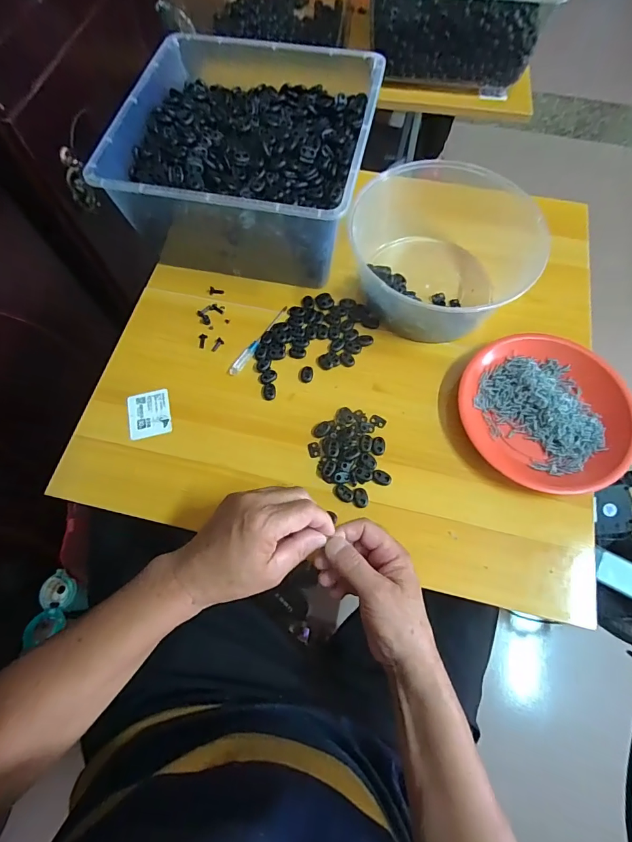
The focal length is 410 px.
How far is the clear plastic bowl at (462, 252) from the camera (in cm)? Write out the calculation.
Edge pixels: (351, 248), (551, 248)
Physical size ~ 25.0 cm
Size in the image = 551 - 351 = 200 px
Depth = focal length * physical size / size in the image = 410 * 25.0 / 200 = 51.2 cm
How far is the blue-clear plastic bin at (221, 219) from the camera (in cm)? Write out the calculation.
Edge pixels: (87, 161), (351, 203)
Physical size ~ 36.4 cm
Size in the image = sqrt((351 - 87)**2 + (203 - 161)**2) = 267 px
Depth = focal length * physical size / size in the image = 410 * 36.4 / 267 = 55.9 cm
